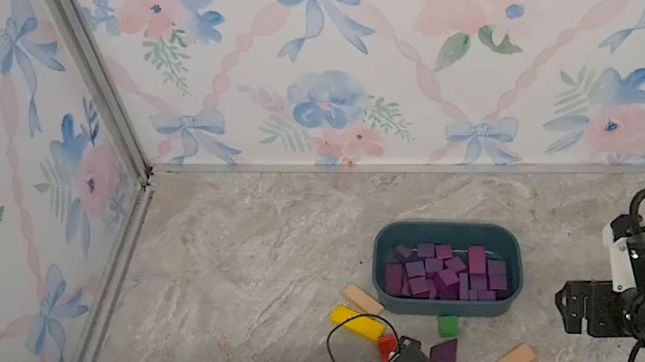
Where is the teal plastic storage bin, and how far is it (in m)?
(446, 269), 1.041 m
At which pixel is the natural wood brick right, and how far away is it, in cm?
(523, 357), 96.5 cm
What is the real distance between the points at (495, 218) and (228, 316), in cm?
51.2
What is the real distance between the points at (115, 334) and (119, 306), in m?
0.055
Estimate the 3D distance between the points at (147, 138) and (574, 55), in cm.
82.5
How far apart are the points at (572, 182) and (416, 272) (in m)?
0.398
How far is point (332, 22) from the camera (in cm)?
102.2
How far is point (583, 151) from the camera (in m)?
1.239
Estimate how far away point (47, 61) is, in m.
0.950
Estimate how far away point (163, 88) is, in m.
1.116
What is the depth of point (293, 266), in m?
1.083
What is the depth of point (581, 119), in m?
1.184
